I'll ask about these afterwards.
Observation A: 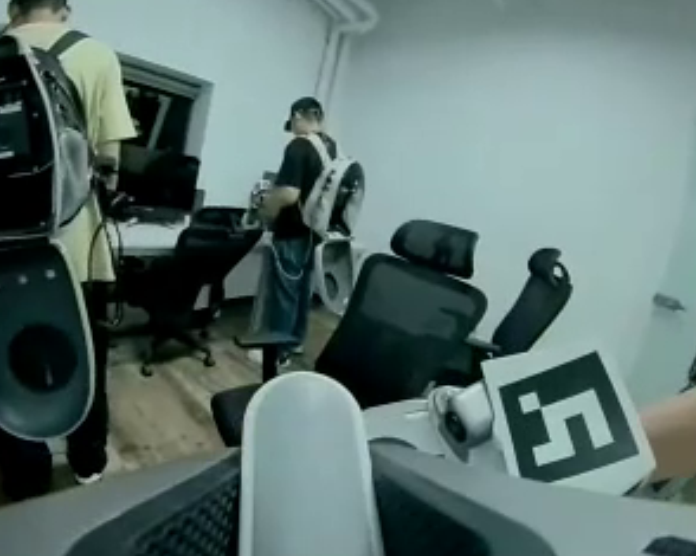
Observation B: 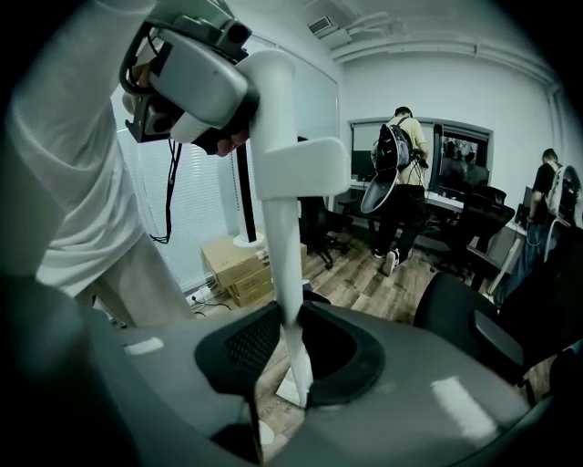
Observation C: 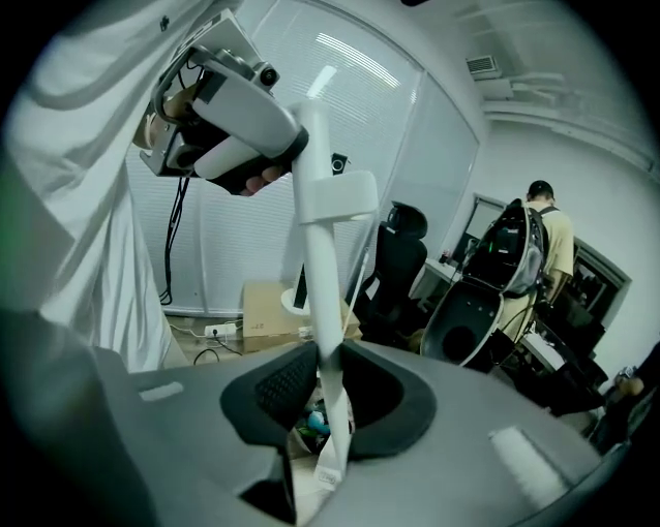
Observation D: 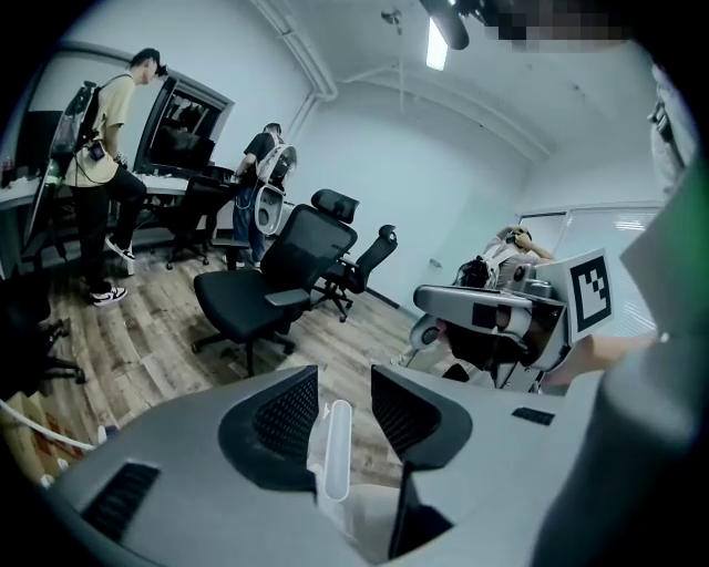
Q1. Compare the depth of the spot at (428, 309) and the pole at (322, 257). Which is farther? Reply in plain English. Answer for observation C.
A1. The spot at (428, 309) is the more distant one.

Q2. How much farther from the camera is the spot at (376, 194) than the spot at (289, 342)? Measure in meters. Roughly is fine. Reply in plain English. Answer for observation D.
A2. About 1.3 meters further away.

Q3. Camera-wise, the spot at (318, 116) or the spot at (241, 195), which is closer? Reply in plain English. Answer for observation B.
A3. The spot at (241, 195), it seems.

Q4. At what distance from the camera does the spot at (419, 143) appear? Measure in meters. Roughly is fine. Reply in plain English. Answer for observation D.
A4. Roughly 2.0 meters from the viewpoint.

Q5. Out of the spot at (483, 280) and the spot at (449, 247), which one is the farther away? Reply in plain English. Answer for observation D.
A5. That's the spot at (449, 247).

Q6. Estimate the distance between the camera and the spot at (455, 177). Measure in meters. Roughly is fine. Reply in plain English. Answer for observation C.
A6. Somewhere near 1.3 meters.

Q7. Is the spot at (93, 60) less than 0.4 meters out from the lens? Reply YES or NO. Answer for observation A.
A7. NO

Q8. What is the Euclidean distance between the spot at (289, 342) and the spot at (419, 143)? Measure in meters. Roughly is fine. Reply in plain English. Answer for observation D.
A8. roughly 3.1 meters

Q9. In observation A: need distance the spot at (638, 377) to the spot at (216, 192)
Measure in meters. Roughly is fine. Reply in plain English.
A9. Just about 3.4 meters.

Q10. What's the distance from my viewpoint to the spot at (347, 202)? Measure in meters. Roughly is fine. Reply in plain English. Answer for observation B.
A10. Somewhere near 1.1 meters.

